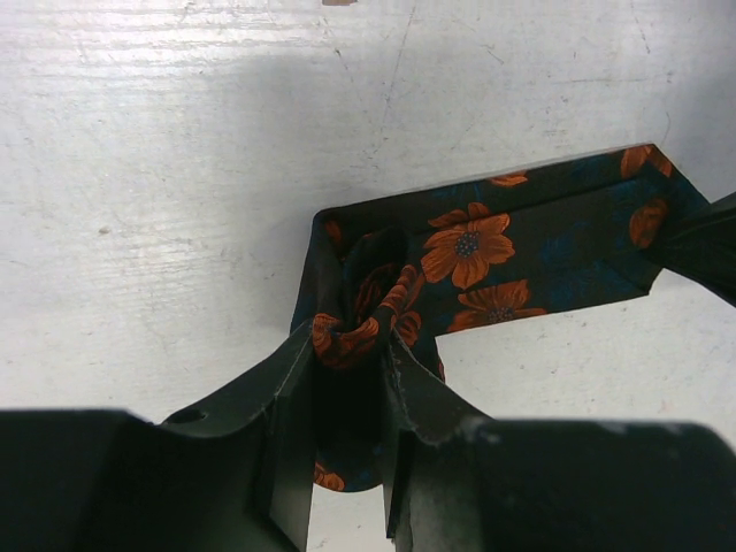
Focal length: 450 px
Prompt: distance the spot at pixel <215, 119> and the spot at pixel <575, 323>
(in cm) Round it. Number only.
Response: 20

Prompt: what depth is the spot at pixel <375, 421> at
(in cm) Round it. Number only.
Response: 14

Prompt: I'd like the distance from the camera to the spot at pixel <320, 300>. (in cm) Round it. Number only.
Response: 14

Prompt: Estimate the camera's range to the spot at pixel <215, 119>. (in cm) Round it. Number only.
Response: 17

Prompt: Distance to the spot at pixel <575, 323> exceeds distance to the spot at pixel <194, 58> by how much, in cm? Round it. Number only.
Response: 8

